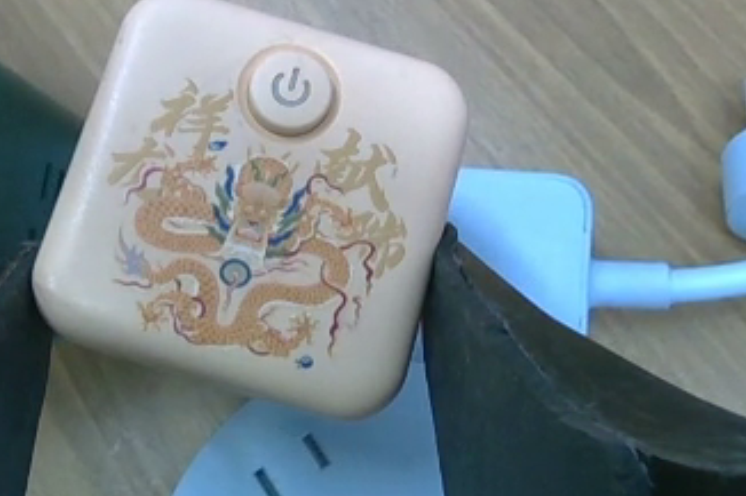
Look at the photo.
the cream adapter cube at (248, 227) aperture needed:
54 millimetres
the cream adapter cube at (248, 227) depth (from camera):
131 millimetres
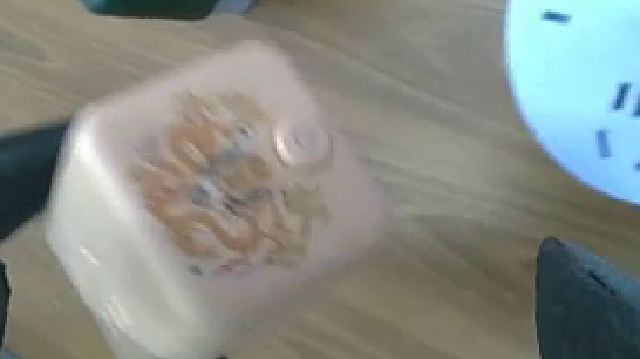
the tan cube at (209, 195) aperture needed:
66 millimetres
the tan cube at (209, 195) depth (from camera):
191 millimetres
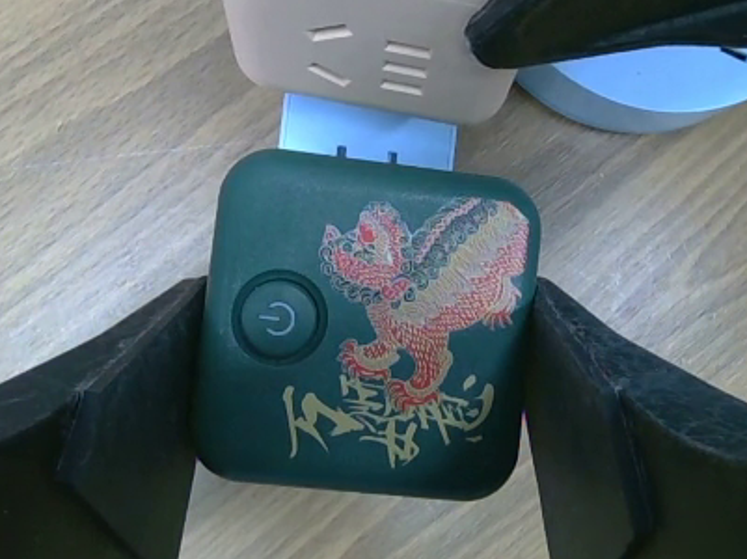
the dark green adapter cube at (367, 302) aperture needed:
53 millimetres
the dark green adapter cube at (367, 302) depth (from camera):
122 millimetres
